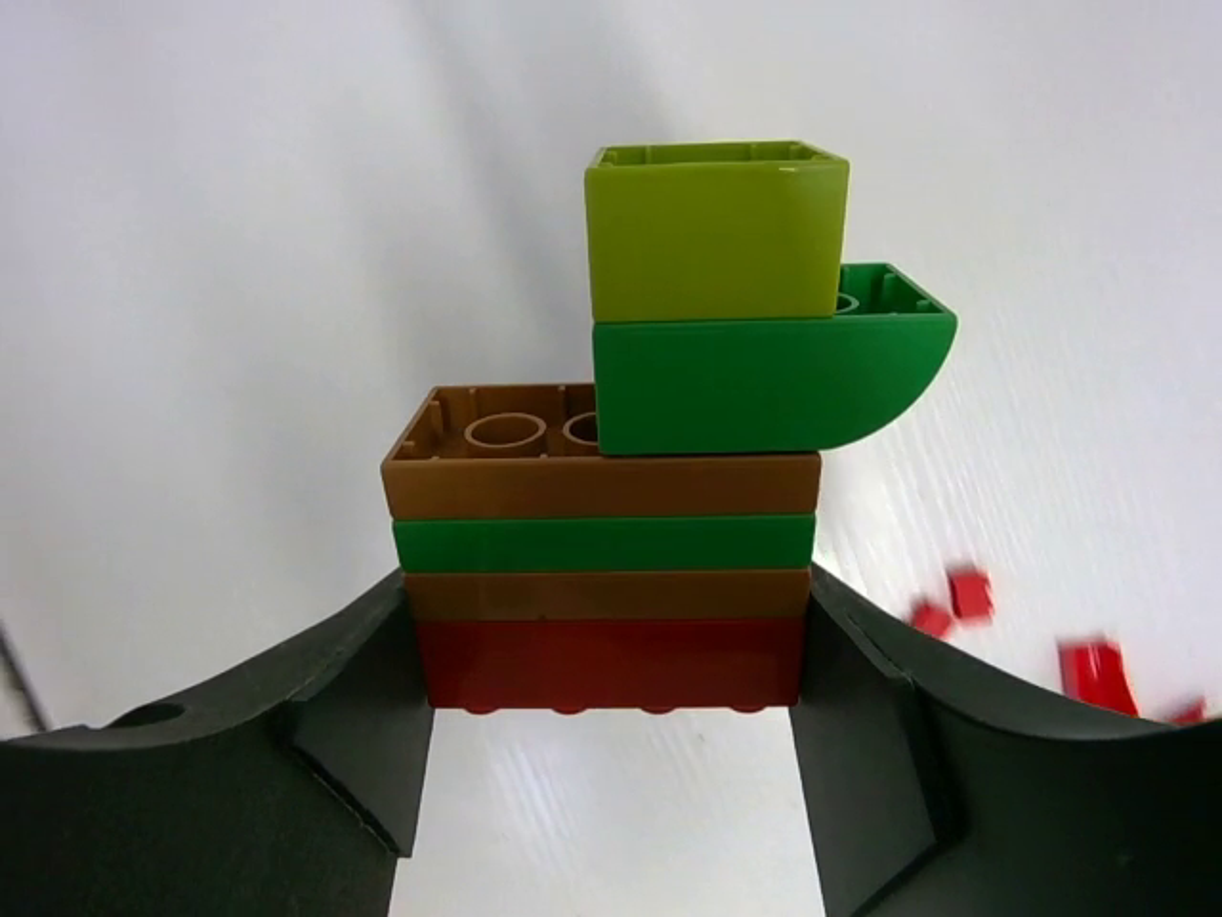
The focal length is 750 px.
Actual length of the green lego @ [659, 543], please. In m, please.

Somewhere around 0.062 m.

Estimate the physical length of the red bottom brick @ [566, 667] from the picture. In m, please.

Maybe 0.062 m.

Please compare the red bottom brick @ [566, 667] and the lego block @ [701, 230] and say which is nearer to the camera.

It's the lego block.

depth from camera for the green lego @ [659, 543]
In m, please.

Estimated at 0.111 m.

